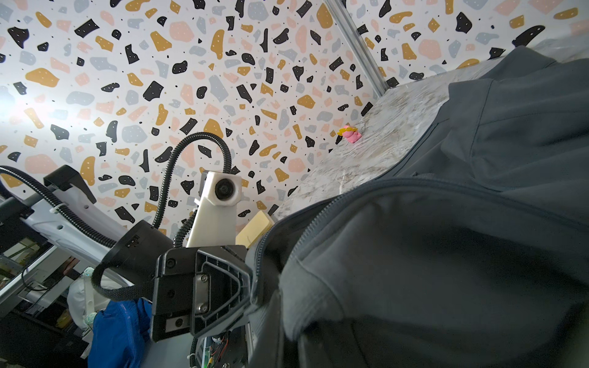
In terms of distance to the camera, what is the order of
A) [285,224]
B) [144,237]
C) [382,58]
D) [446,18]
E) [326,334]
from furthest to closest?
[382,58] > [446,18] > [144,237] > [285,224] > [326,334]

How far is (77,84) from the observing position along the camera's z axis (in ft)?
1.775

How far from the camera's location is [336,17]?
2.222 ft

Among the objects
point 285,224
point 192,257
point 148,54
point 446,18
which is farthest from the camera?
point 148,54

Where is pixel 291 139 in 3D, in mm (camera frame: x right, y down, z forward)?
(4, -140, 721)

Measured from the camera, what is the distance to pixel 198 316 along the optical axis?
0.541ft

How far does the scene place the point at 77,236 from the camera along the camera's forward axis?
274mm

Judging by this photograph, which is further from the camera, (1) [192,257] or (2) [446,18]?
(2) [446,18]

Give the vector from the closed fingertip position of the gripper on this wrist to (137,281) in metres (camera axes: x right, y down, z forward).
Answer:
(-0.165, 0.051, 0.130)

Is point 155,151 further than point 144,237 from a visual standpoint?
Yes

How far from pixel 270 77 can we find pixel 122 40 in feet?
1.328

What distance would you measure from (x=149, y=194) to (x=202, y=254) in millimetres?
569

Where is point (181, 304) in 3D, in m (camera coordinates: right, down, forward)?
(-0.091, 0.096, 0.174)

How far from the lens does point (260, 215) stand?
2.058 feet

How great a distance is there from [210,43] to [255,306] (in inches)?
27.86

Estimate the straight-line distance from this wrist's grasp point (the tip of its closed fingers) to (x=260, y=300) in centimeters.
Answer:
2.6

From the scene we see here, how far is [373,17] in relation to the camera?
60.6 cm

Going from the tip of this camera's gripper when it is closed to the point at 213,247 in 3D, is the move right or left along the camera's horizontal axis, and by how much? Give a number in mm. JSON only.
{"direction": "left", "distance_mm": 70}

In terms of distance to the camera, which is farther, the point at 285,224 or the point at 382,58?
the point at 382,58

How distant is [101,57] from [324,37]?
64.8 cm

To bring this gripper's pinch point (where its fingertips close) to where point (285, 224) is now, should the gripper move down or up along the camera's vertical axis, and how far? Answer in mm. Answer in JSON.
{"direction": "up", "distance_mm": 28}

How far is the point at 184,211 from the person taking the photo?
0.664 meters

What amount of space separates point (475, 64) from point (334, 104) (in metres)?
0.379

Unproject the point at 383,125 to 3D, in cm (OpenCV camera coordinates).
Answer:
(25.3, -14.5, 56.0)

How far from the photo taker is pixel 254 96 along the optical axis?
66.7 cm

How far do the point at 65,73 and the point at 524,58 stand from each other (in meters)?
0.953

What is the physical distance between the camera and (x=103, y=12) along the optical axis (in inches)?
21.08
